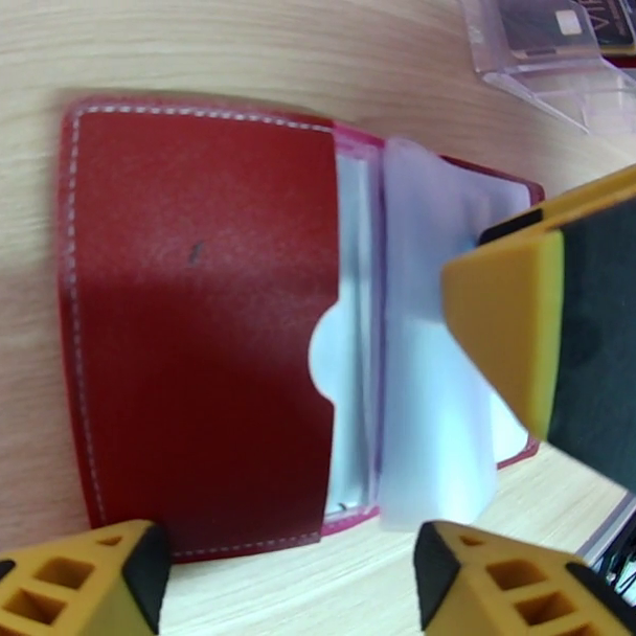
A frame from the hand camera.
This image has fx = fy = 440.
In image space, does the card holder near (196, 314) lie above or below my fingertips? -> above
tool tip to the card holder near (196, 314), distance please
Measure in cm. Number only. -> 5.4
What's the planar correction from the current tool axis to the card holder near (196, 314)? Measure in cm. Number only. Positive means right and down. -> (-1.9, -4.8)
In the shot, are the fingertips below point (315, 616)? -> no
